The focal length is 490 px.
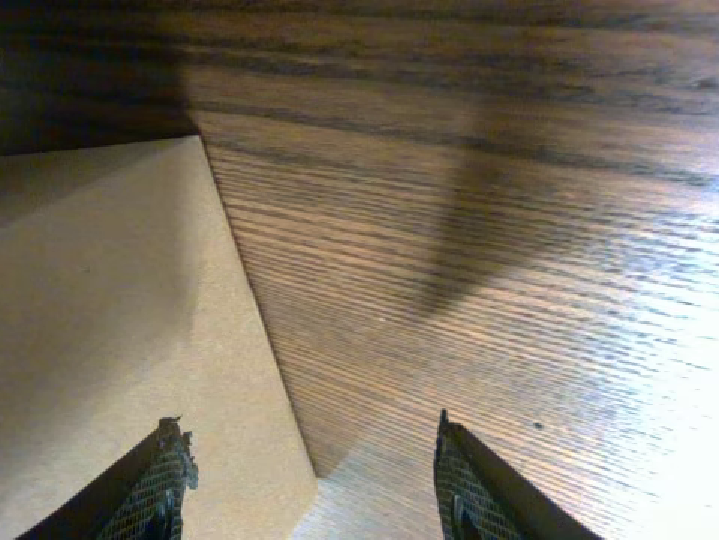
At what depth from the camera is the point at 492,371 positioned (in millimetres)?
114

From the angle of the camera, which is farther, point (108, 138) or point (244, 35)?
point (108, 138)

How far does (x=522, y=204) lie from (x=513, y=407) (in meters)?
0.052

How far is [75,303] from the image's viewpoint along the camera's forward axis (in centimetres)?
9.3

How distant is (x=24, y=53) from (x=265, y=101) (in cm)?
8.2

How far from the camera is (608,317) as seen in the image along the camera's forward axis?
0.312 ft

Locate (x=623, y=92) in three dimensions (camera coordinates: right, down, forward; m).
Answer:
(0.039, -0.026, 0.075)

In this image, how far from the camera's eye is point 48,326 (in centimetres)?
8.9

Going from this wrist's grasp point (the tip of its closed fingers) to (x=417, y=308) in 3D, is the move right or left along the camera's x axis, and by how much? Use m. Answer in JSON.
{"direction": "right", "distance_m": 0.022}

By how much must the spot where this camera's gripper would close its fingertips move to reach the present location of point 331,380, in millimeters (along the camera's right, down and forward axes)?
(1, -2, 49)

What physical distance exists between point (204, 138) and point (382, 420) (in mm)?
92

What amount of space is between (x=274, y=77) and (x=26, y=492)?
0.097 metres

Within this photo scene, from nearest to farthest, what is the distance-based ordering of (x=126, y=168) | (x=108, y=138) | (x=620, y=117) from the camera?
(x=620, y=117)
(x=126, y=168)
(x=108, y=138)

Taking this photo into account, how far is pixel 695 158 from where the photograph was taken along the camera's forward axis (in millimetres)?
76

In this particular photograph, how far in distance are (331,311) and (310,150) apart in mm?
44

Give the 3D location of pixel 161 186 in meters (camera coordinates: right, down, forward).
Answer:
(-0.045, -0.019, 0.106)

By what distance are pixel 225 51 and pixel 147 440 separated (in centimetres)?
7.8

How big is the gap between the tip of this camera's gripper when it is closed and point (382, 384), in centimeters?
4.3

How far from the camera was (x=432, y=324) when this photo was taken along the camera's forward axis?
115 mm

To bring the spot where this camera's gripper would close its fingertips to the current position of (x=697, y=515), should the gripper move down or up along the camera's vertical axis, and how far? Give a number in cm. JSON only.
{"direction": "down", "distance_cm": 1.8}

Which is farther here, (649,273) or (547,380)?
(547,380)

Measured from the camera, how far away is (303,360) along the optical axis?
144 millimetres

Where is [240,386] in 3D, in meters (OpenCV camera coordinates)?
(-0.035, 0.034, 0.138)

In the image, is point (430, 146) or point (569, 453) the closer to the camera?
point (430, 146)

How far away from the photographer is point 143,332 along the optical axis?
107 millimetres

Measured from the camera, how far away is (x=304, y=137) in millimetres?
102

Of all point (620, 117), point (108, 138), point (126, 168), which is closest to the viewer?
point (620, 117)
